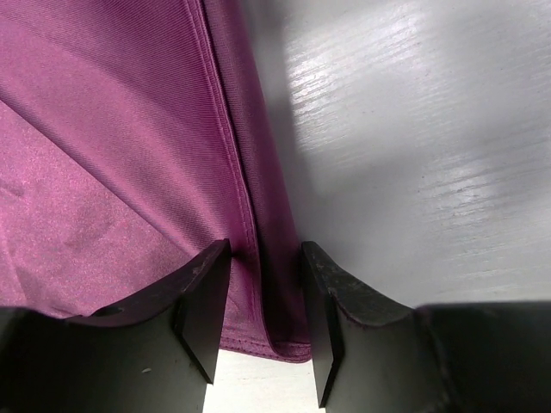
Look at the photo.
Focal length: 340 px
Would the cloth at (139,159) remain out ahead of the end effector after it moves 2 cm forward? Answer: Yes.
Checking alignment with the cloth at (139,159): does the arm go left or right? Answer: Left.
